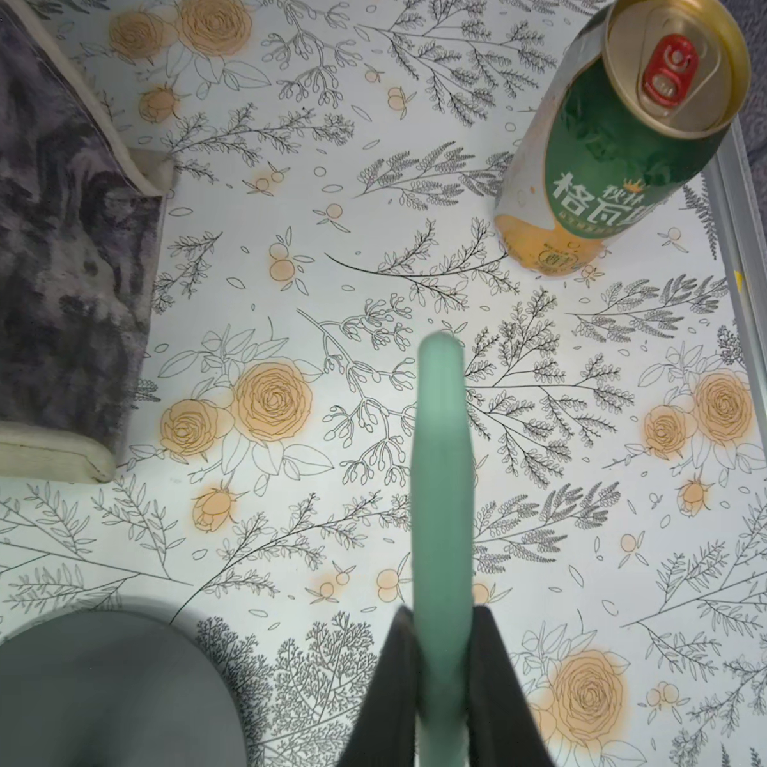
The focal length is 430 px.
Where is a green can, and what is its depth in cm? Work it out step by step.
Location: (649, 86)
Endpoints: (548, 91), (694, 174)
Span in the image = √((694 - 548)² + (174 - 91)²) = 168 px
True span ≈ 6.2 cm
Distance = focal length · true span / span in the image = 430 · 6.2 / 168 = 15.9 cm
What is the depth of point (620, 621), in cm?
23.6
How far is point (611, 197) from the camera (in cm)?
16.8
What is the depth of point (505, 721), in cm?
6.4
